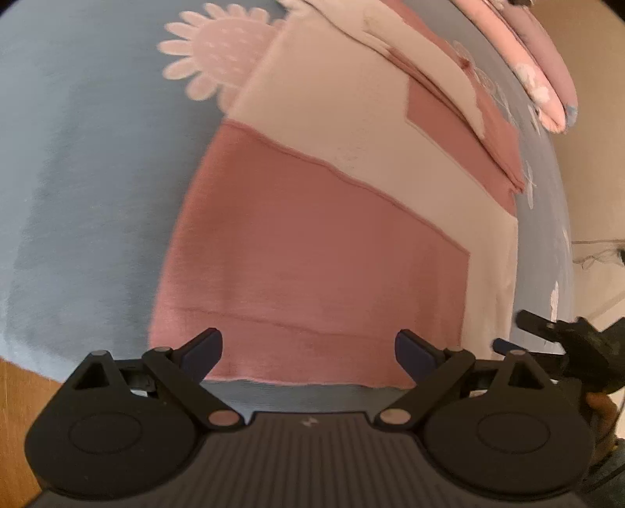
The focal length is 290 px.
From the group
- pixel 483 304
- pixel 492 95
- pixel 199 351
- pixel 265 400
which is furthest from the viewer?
pixel 492 95

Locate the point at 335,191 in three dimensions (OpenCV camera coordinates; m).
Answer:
(0.020, -0.055, 0.219)

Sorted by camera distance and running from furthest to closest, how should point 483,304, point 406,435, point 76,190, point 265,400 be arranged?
1. point 483,304
2. point 265,400
3. point 76,190
4. point 406,435

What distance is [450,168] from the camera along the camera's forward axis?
30.1 cm

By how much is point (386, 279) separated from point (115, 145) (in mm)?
227

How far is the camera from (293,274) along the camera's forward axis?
19.8cm

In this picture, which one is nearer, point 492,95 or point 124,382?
point 124,382

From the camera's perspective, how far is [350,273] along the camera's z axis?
0.723 ft

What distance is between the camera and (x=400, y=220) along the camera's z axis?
250 mm

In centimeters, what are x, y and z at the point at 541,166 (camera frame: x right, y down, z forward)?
(62.6, -26.2, 57.0)

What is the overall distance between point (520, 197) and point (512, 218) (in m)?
0.102

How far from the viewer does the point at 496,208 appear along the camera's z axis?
1.160ft

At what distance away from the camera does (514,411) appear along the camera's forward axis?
53mm

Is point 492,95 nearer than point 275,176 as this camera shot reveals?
No

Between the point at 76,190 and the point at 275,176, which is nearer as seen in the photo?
the point at 76,190

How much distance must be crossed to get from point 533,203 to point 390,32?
46.1 cm

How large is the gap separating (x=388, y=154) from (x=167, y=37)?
223 mm

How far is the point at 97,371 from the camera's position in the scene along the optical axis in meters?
0.072

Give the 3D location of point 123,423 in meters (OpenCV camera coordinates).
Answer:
(-0.043, 0.037, 0.050)

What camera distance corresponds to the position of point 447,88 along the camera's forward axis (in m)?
0.301

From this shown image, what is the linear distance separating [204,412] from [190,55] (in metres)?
0.236

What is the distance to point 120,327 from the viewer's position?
14.2 centimetres

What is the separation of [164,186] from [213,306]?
81 mm
